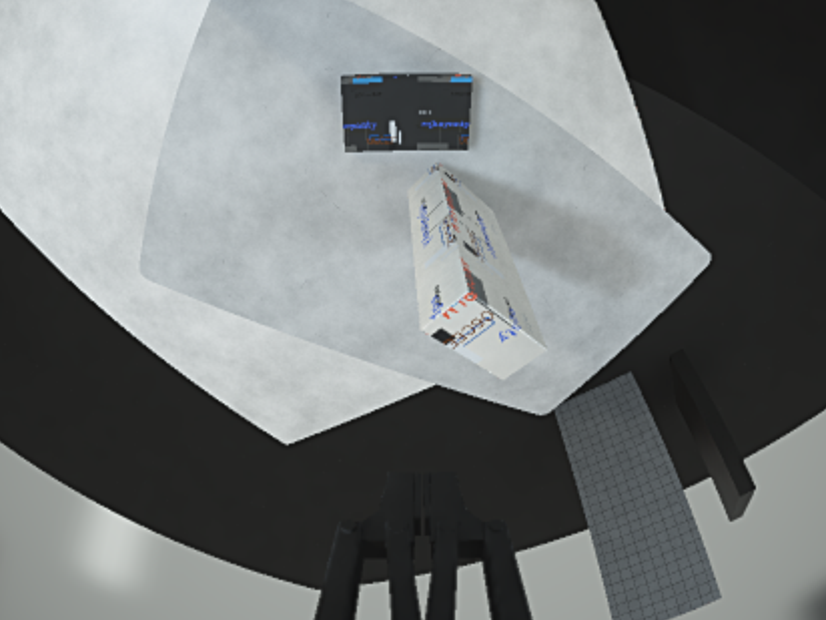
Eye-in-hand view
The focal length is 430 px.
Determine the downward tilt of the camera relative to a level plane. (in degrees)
48
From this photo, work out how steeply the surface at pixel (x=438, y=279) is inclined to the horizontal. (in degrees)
90
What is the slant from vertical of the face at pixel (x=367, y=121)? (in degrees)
90
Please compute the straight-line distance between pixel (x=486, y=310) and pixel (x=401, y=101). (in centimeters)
21
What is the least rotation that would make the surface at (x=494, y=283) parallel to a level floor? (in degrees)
90
